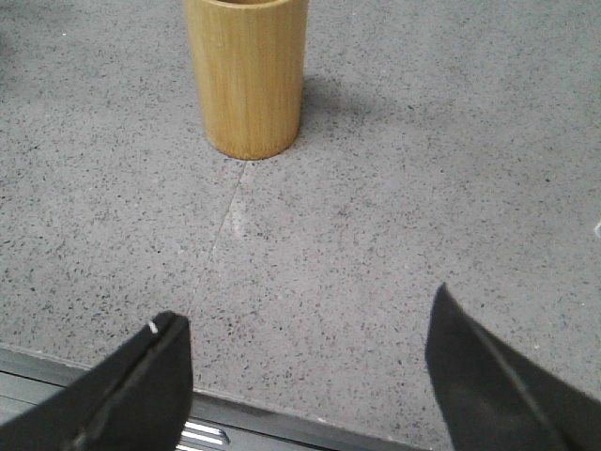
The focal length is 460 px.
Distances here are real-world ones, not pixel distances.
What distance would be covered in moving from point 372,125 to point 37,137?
10.87 inches

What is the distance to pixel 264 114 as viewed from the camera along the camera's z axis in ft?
1.092

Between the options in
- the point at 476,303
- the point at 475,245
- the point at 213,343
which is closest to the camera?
the point at 213,343

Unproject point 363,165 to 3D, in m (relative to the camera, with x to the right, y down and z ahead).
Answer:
(0.053, -0.039, 0.372)

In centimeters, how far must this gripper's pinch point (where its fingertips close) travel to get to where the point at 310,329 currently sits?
18.1

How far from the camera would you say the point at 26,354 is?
27.9cm

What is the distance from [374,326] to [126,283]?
0.539 feet

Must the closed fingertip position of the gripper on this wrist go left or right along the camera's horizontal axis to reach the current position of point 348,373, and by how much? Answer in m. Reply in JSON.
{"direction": "right", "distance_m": 0.028}

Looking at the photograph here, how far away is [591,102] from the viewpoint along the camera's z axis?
42.5 centimetres

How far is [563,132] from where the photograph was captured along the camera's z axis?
1.318 ft

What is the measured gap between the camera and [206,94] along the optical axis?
1.094 feet

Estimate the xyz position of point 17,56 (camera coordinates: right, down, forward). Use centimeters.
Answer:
(-26.1, -14.7, 43.4)

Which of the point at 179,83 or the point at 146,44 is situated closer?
the point at 179,83

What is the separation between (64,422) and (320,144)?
33.1 cm

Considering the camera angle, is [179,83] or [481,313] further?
[179,83]

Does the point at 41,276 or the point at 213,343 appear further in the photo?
the point at 41,276

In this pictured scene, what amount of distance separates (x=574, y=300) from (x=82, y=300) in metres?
0.322

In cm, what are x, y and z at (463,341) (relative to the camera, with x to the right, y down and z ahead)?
(3.3, 2.5, 9.3)

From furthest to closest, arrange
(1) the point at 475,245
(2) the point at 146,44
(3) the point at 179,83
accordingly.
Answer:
(2) the point at 146,44 → (3) the point at 179,83 → (1) the point at 475,245

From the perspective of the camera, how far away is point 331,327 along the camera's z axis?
0.294m

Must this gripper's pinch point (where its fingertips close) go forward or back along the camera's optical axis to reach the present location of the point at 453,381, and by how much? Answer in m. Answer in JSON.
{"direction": "back", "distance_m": 0.018}

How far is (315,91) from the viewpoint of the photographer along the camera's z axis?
0.421 metres

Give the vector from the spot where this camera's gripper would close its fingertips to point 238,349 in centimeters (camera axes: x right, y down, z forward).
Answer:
(-3.9, 5.0, 16.7)

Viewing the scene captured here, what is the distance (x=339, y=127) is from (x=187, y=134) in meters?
0.128

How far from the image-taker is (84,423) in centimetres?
6.9

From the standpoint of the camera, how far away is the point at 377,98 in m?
0.420

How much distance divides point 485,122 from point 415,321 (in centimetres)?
20.4
